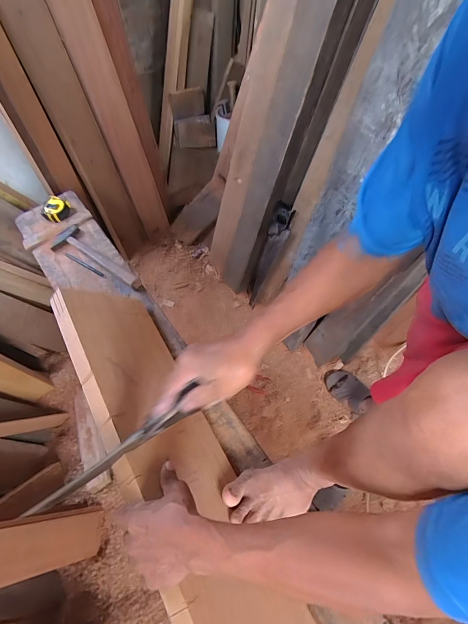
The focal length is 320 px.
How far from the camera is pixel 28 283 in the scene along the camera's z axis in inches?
45.43

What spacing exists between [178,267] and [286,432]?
2.793 ft

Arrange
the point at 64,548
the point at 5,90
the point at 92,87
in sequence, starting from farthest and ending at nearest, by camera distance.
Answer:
the point at 92,87 > the point at 5,90 > the point at 64,548

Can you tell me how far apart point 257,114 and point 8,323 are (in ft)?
3.375

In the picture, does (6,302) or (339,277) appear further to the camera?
(6,302)

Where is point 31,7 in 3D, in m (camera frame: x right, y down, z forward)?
(-0.470, -0.706, 0.748)

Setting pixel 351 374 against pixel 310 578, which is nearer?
pixel 310 578

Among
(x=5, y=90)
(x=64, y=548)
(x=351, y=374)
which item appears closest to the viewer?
(x=64, y=548)

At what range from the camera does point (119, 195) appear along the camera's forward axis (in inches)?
54.41

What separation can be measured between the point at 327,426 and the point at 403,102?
3.313ft

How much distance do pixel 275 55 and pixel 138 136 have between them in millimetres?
678

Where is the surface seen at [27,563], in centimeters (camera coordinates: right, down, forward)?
(-40.5, 49.4, 63.4)

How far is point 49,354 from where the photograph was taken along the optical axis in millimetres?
1164

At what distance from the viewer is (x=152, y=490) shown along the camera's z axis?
44.9cm

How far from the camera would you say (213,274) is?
1.505 metres

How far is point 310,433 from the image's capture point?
3.929 feet

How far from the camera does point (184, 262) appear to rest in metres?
1.519

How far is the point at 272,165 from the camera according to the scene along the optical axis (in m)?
1.019

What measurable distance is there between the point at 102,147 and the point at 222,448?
1.183 metres

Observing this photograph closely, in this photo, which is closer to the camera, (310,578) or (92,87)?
(310,578)

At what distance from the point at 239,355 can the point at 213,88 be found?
5.356ft

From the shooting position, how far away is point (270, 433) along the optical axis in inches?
47.36

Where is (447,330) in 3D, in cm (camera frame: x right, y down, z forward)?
(34.6, 3.0, 52.2)
